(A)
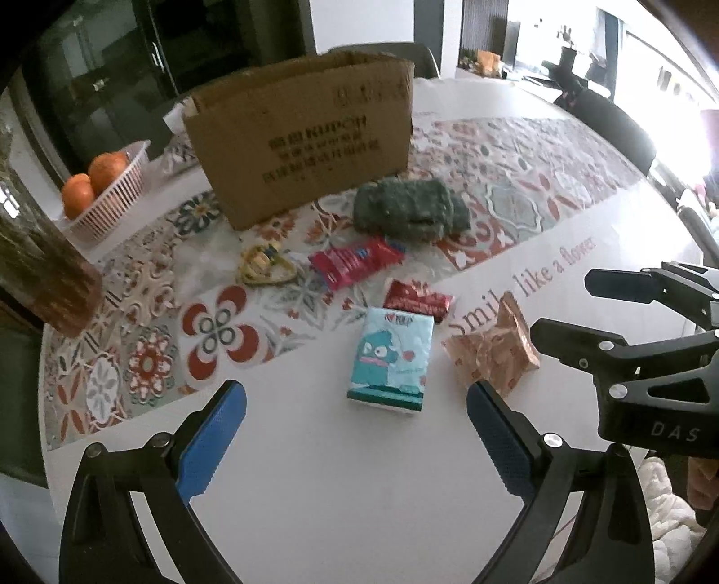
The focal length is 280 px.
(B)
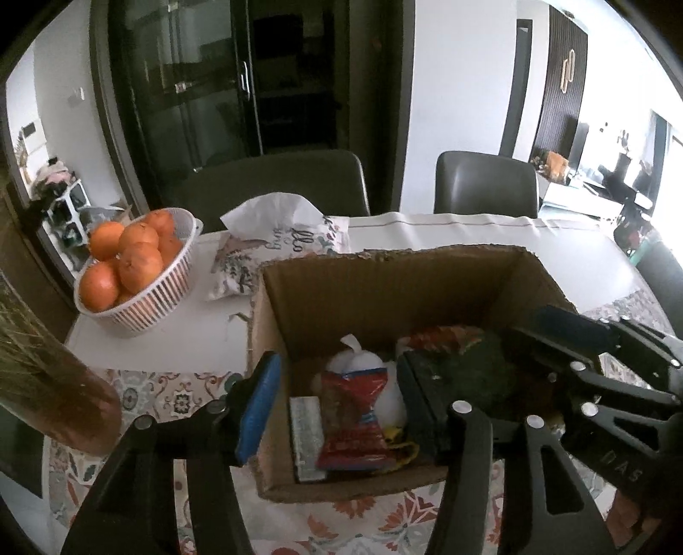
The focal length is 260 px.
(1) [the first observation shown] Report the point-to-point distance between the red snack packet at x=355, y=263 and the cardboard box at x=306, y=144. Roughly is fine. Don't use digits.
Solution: five inches
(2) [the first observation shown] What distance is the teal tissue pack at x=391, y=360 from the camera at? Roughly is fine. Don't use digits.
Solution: seven inches
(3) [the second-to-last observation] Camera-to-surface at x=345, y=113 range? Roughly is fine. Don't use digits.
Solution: nine inches
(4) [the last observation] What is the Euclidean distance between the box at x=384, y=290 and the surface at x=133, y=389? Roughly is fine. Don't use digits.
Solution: thirteen inches
